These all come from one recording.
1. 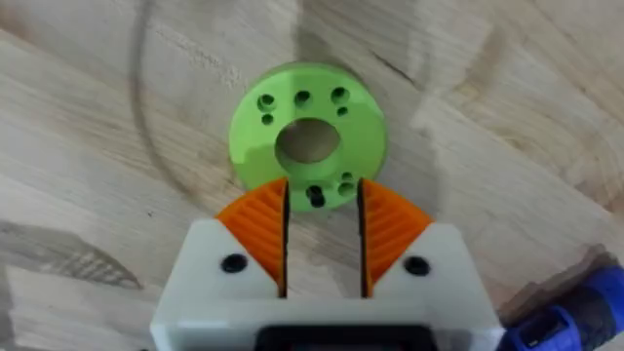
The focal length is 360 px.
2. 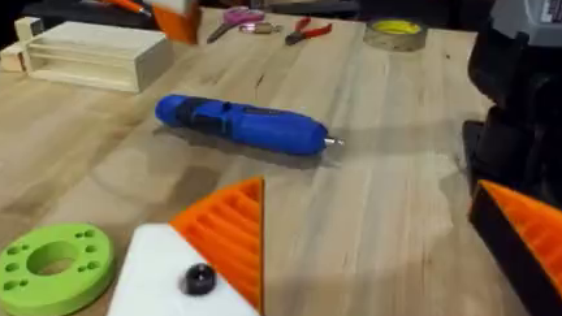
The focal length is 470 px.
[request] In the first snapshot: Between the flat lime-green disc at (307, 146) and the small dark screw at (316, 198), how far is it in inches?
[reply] 1.2
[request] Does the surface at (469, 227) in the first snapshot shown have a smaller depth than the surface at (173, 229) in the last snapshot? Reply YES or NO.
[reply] NO
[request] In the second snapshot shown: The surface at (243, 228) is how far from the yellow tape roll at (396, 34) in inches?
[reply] 28.0
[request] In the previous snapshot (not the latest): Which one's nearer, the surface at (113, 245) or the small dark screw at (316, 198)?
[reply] small dark screw at (316, 198)
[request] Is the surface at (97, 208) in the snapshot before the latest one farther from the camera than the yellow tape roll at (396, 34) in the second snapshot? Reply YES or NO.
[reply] NO
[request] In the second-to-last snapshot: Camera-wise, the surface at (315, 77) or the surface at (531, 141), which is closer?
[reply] surface at (315, 77)
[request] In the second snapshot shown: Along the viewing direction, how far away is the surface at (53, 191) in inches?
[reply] 17.8
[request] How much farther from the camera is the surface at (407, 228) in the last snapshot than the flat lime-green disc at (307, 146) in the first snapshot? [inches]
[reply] 8.5
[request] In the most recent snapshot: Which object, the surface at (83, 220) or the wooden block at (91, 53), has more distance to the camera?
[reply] wooden block at (91, 53)
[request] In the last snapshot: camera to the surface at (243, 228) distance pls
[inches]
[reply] 6.5
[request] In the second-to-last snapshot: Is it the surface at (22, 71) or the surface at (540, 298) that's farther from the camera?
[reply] surface at (540, 298)
